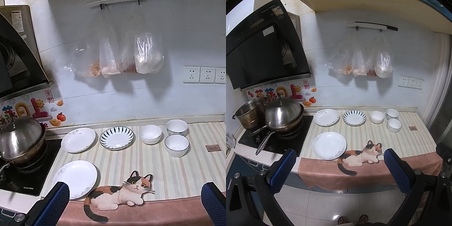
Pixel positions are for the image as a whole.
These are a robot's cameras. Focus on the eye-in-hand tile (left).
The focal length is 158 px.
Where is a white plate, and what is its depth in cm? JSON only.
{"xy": [75, 179], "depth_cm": 64.5}
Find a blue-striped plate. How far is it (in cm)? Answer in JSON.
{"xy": [116, 138], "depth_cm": 83.8}
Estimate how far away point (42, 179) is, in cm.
64.4
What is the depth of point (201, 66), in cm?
67.3
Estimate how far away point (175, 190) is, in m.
0.56
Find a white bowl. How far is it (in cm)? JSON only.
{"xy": [150, 134], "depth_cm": 78.2}
